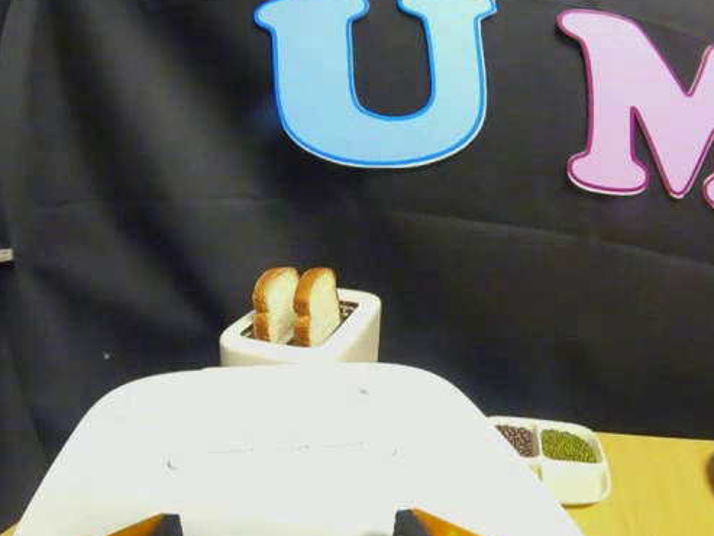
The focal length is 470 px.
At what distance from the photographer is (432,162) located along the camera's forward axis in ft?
1.93

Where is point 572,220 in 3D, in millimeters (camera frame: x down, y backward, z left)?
(-80, -572, -290)

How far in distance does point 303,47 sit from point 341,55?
55 millimetres

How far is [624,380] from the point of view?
1.941 ft

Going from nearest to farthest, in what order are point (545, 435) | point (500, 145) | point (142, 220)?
1. point (545, 435)
2. point (500, 145)
3. point (142, 220)

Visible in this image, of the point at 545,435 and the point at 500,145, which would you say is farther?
the point at 500,145

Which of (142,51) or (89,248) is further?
(89,248)

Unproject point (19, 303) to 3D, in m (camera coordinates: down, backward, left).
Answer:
(0.052, -0.681, 0.610)

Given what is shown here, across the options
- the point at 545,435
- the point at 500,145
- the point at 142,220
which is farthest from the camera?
the point at 142,220

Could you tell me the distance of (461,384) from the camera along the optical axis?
2.125 feet

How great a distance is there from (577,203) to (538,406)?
13.08 inches

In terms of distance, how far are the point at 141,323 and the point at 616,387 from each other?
2.524 feet

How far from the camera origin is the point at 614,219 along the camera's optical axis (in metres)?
0.56

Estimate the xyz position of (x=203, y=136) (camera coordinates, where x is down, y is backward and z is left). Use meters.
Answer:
(-0.226, -0.632, 0.215)

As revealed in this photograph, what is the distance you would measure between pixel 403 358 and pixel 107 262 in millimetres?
506

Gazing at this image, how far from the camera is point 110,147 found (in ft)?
2.12

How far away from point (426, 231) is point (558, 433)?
1.118ft

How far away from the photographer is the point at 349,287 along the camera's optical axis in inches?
25.71

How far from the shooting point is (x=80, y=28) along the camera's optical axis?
0.60 m

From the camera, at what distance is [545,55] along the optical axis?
528 millimetres

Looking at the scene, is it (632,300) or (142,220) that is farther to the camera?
(142,220)

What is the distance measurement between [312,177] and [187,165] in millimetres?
190

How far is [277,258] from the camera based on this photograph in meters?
0.66
